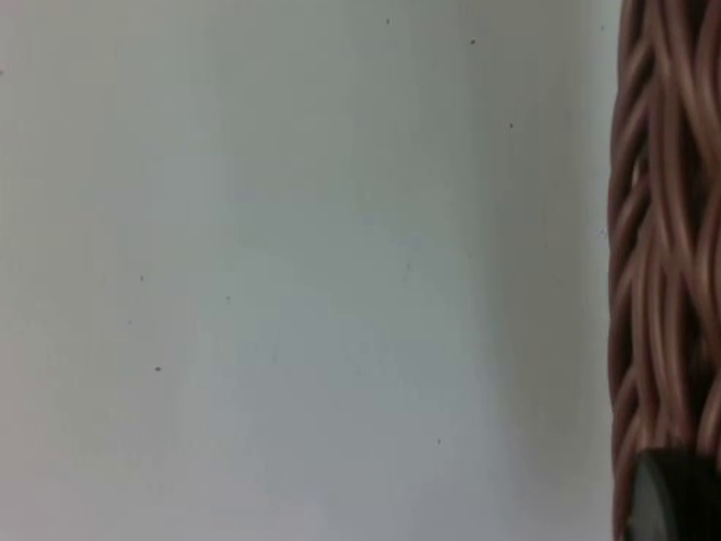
Q: Depth reading at the spot at (68, 41)?
A: Around 23.9 centimetres.
Q: Is the spot at (127, 110) more remote from the camera than the spot at (369, 538)? Answer yes or no.
A: No.
Q: What's the camera depth reading for the spot at (499, 98)?
A: Around 29.5 centimetres.
Q: What is the distance between the camera and the spot at (407, 396)?
A: Around 29.0 centimetres.
